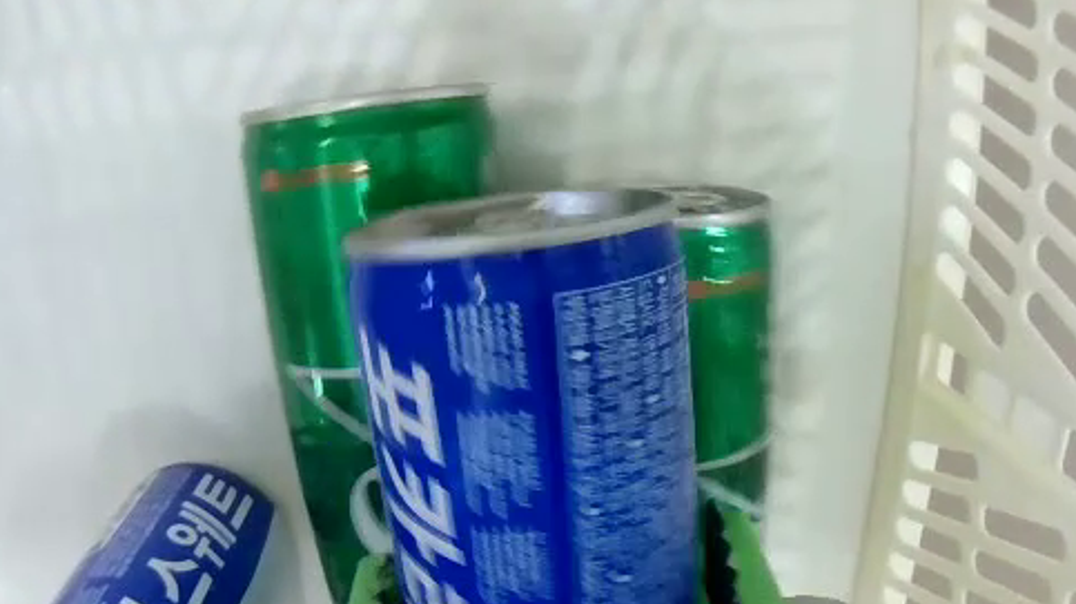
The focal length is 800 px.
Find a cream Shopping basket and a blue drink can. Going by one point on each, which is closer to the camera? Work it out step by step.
Cream Shopping basket: pixel (1072, 313), depth: about 13.9 cm
Blue drink can: pixel (529, 513), depth: about 10.5 cm
Compare the depths: 10.5 < 13.9
Closer to the camera: blue drink can
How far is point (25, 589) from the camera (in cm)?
20.7
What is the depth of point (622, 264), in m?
0.101
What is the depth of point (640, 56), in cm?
17.7
